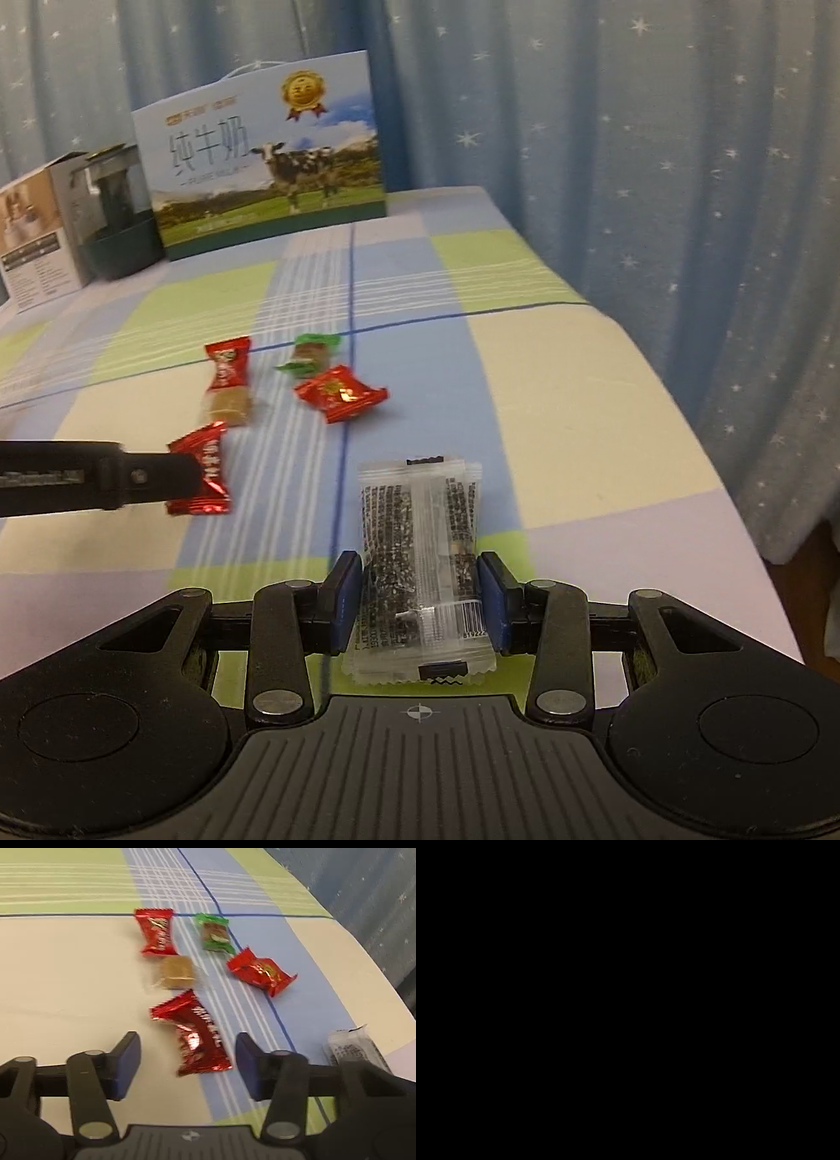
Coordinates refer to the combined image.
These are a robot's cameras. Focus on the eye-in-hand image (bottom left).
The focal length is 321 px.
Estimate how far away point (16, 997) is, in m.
0.171
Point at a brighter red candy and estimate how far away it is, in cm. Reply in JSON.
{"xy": [260, 970], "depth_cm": 23.0}
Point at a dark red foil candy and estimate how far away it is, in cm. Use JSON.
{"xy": [195, 1037], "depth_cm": 17.3}
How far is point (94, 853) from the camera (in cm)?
31.3
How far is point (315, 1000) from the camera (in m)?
0.245
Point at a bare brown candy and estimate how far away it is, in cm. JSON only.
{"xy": [175, 973], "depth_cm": 21.1}
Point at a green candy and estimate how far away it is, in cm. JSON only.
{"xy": [213, 933], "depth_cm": 25.3}
